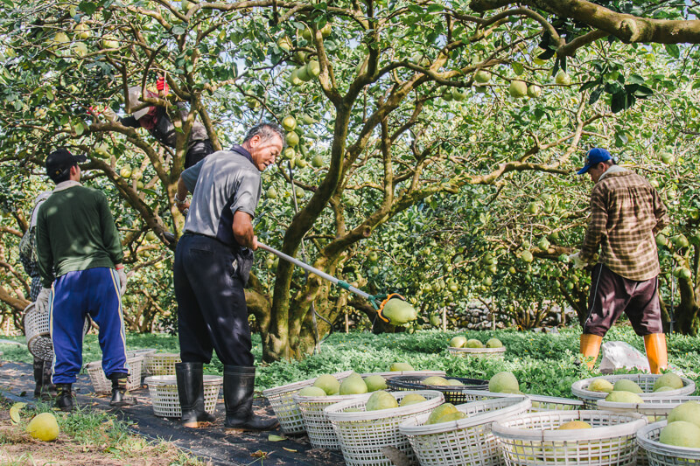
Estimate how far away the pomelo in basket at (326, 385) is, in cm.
337.5
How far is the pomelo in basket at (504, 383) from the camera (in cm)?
308.8
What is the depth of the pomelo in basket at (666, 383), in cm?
293.9
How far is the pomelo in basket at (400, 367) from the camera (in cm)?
401.6
